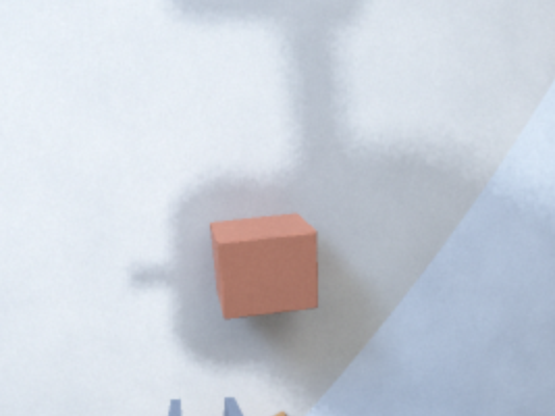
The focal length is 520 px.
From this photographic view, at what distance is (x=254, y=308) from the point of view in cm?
27.1

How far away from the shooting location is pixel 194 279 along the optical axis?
1.003ft

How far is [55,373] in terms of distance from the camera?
0.981 ft

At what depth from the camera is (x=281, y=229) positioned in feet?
0.901

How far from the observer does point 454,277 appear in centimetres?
34.3

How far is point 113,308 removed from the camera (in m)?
0.299

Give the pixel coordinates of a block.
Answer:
(265, 265)

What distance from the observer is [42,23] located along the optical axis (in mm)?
257
